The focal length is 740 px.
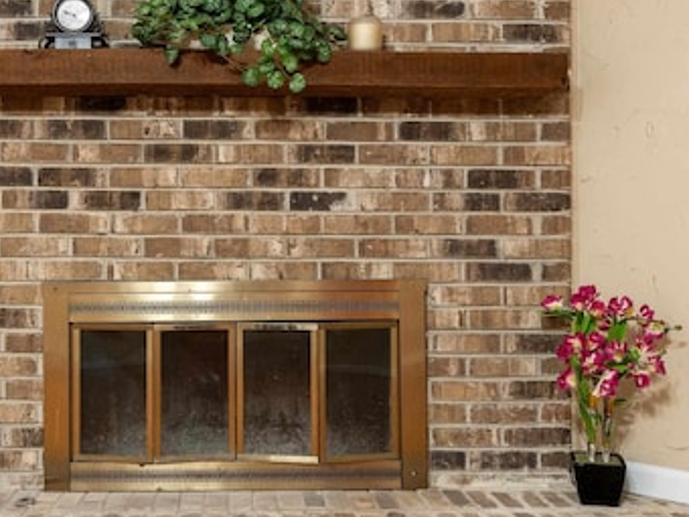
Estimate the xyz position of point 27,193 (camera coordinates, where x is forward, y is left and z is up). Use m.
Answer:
(2.13, 0.96, 0.20)

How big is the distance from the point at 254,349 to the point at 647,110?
1343mm

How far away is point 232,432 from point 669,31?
1711 millimetres

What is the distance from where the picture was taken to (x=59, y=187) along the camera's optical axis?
2.14 metres

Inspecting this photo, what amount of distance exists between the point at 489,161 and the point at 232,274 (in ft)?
2.84

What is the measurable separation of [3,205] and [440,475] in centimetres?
155

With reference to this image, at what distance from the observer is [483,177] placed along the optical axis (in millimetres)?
2350

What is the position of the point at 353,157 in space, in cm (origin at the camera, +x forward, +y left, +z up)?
(229, -2, 31)

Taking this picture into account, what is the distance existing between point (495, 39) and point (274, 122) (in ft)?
2.39

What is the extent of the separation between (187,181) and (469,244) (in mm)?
884

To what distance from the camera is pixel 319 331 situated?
7.40 ft

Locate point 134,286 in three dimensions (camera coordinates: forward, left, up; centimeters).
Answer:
(217, 64, -9)

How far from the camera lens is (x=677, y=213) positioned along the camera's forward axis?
7.31 ft

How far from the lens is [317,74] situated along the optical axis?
2.08 meters

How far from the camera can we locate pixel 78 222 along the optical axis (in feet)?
7.06

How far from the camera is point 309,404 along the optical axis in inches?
89.3

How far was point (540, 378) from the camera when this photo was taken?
236 centimetres

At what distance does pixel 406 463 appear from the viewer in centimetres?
227
